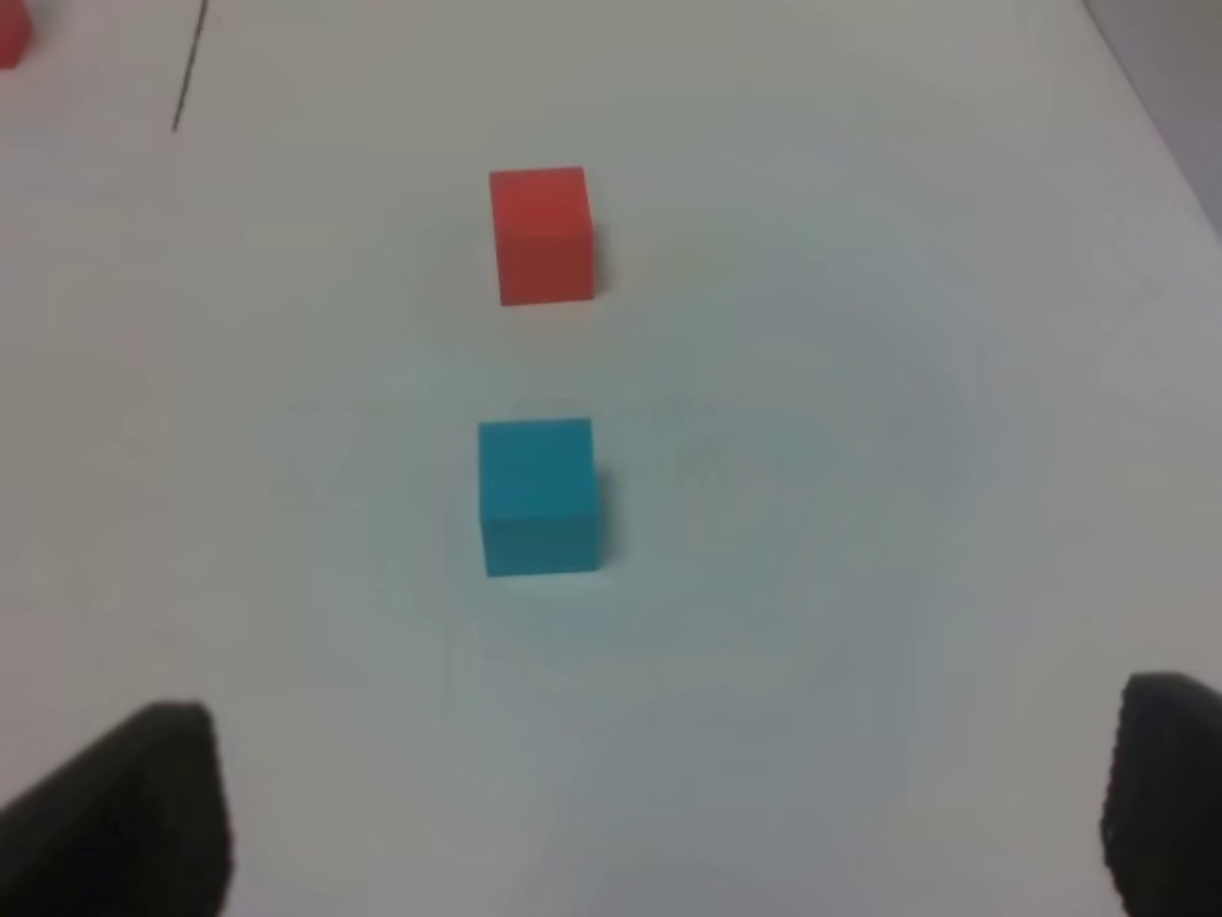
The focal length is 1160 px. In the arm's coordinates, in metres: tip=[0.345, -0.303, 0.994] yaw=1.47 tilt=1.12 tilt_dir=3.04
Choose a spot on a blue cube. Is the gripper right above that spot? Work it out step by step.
Blue cube: at (537, 493)
Going straight down, the gripper lands: below the picture
Gap right in the picture ~ -0.022 m
Gap up in the picture ~ 0.198 m
Picture right, in the arm's axes = (cos(yaw), sin(yaw)) = (cos(1.47), sin(1.47)) = (0.101, 0.995)
Picture up, in the arm's axes = (-sin(yaw), cos(yaw)) = (-0.995, 0.101)
Move = gap right * picture right + gap up * picture up = -0.022 * (0.101, 0.995) + 0.198 * (-0.995, 0.101) = (-0.199, -0.002) m
Target = tip + move = (0.345, -0.303) + (-0.199, -0.002) = (0.146, -0.305) m
Distance to move = sqrt((-0.199)**2 + (-0.002)**2) = 0.199 m
Lined up (within 0.02 m)? 0.199 >= 0.02, so no
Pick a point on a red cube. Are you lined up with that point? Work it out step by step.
Red cube: at (545, 234)
Going straight down, the gripper lands: below the picture
Gap right in the picture ~ -0.021 m
Gap up in the picture ~ 0.333 m
Picture right, in the arm's axes = (cos(yaw), sin(yaw)) = (cos(1.47), sin(1.47)) = (0.101, 0.995)
Picture up, in the arm's axes = (-sin(yaw), cos(yaw)) = (-0.995, 0.101)
Move = gap right * picture right + gap up * picture up = -0.021 * (0.101, 0.995) + 0.333 * (-0.995, 0.101) = (-0.333, 0.013) m
Target = tip + move = (0.345, -0.303) + (-0.333, 0.013) = (0.012, -0.290) m
Distance to move = sqrt((-0.333)**2 + 0.013**2) = 0.333 m
Lined up (within 0.02 m)? 0.333 >= 0.02, so no
